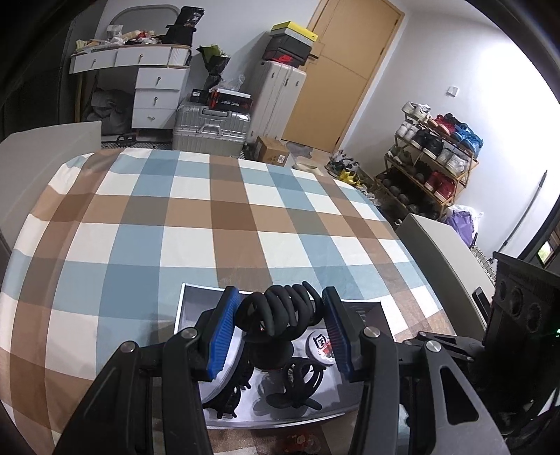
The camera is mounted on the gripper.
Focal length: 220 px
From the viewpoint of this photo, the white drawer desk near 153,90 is 0.989 meters away.
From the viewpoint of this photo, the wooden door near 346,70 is 1.604 meters away.
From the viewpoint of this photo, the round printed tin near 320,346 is 0.197 meters away.
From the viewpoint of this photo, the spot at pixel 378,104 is 1.787 meters away.
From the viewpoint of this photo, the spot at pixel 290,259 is 0.284 meters away.
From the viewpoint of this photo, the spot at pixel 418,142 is 1.154 meters away.
